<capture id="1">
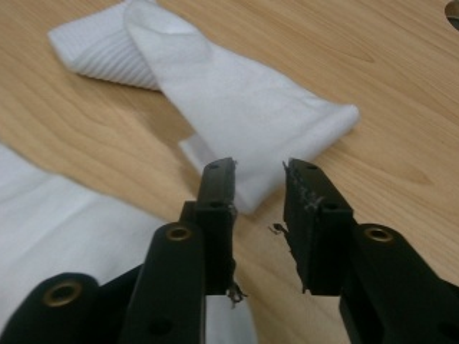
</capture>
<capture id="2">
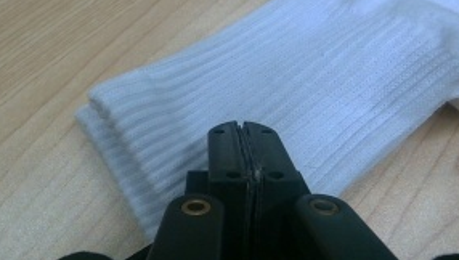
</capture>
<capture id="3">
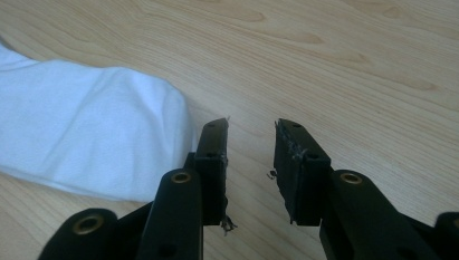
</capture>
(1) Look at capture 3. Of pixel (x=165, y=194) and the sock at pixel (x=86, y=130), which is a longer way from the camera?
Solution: The sock at pixel (x=86, y=130)
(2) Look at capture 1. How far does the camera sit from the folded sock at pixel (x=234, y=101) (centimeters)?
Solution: 16.1 centimeters
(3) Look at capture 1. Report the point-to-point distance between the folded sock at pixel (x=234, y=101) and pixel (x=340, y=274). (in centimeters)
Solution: 10.7 centimeters
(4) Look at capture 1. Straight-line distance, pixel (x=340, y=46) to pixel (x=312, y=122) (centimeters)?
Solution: 9.1 centimeters
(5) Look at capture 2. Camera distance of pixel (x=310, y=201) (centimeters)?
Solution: 7.5 centimeters
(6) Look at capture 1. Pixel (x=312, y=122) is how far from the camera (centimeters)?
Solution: 16.2 centimeters
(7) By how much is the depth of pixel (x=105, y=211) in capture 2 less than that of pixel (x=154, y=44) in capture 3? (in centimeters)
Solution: 7.9 centimeters
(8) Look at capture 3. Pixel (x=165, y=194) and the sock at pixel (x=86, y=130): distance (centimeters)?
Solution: 12.3 centimeters
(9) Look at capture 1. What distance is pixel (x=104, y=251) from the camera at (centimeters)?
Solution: 14.1 centimeters
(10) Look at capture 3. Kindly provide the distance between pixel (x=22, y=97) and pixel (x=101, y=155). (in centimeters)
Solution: 7.9 centimeters
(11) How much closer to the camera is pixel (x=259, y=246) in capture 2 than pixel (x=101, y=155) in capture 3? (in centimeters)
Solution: 7.1 centimeters
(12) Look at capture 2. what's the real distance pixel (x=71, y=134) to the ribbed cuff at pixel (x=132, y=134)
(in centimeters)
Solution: 3.5 centimeters
